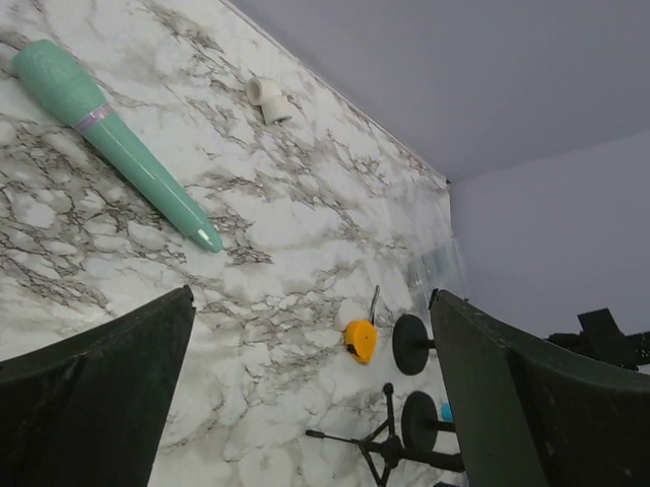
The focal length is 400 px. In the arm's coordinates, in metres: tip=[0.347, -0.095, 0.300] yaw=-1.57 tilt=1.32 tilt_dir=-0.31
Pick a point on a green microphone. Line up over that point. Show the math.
Green microphone: at (51, 73)
Going straight down, the gripper lands at: (60, 337)
Offset right in the picture ≈ -0.055 m
Offset up in the picture ≈ 0.201 m
Picture right, in the arm's axes = (cos(yaw), sin(yaw)) = (cos(-1.57), sin(-1.57)) = (0.001, -1.000)
Picture up, in the arm's axes = (-sin(yaw), cos(yaw)) = (1.000, 0.001)
Move = offset right × picture right + offset up × picture up = -0.055 × (0.001, -1.000) + 0.201 × (1.000, 0.001) = (0.201, 0.055) m
New position = tip + move = (0.347, -0.095) + (0.201, 0.055) = (0.548, -0.040) m
Distance to move = √(0.201² + 0.055²) = 0.208 m
Lined up before the move (within 0.02 m)? 0.208 ≥ 0.02, so no
